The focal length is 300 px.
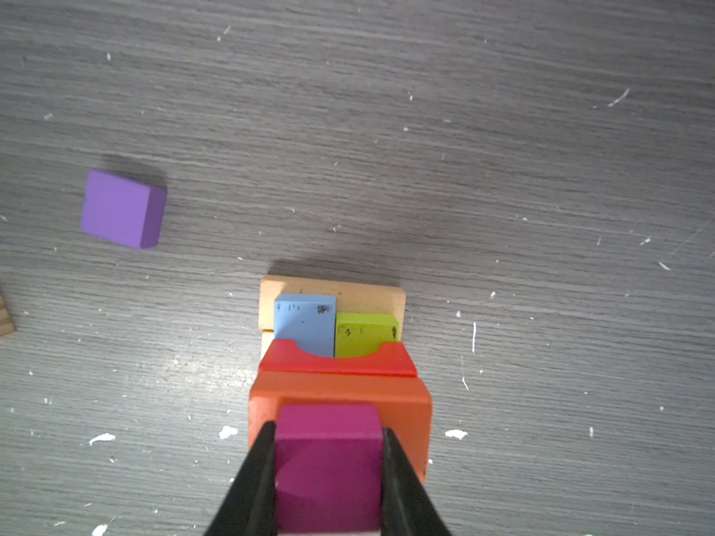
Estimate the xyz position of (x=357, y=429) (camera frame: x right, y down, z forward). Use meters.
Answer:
(0.000, 0.043, 0.085)

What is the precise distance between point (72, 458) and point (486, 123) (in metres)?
0.298

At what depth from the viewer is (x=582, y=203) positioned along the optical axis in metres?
0.170

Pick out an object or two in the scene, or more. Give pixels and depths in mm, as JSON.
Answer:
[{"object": "orange block", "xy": [340, 394], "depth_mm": 100}, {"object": "red arch", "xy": [338, 362], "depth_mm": 121}, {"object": "lime block", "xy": [365, 329], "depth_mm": 140}, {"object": "blue block", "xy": [304, 320], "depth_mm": 137}, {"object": "small magenta block", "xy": [329, 459], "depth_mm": 82}]

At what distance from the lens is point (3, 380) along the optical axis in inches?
6.30

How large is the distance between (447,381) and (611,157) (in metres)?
0.143

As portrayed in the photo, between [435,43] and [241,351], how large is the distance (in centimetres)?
18.3

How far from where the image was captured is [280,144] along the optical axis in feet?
0.505

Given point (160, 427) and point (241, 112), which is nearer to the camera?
point (241, 112)

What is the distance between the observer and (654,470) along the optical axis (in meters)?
0.196

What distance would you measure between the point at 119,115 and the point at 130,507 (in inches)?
8.48

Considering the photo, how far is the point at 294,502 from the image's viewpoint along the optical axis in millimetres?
82

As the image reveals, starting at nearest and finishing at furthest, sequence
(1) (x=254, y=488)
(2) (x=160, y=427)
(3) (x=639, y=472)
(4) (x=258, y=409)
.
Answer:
1. (1) (x=254, y=488)
2. (4) (x=258, y=409)
3. (2) (x=160, y=427)
4. (3) (x=639, y=472)

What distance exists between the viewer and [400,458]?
0.077m

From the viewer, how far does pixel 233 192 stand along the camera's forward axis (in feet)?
0.510

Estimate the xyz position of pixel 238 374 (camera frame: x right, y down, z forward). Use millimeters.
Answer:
(-69, 58, 169)

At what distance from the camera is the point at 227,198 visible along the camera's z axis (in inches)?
6.12

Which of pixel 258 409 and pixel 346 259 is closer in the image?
pixel 258 409
